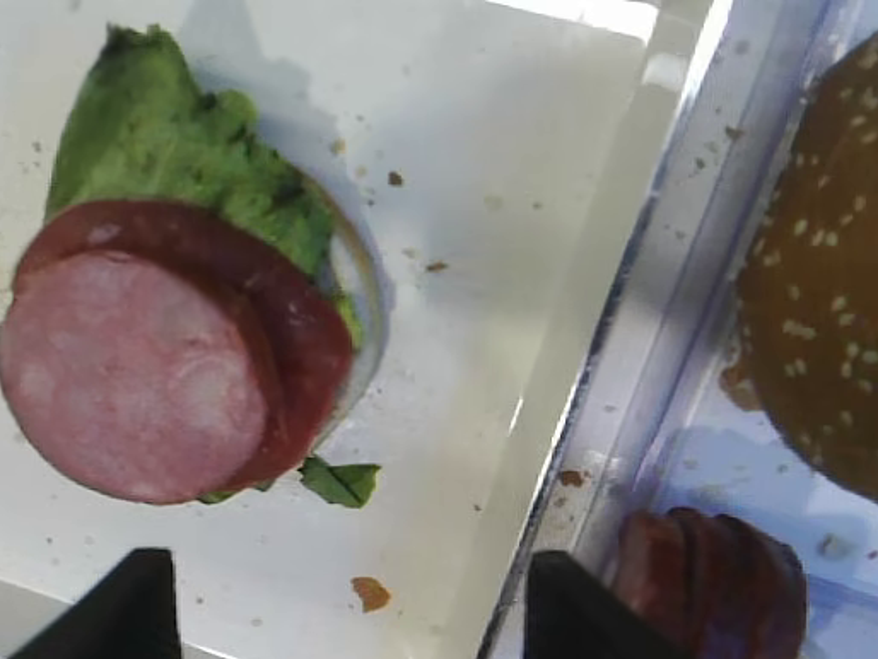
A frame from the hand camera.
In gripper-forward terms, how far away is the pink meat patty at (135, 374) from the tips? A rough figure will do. 0.08 meters ahead.
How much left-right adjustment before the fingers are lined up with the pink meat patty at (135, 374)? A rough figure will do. Looks like 0.05 meters to the left.
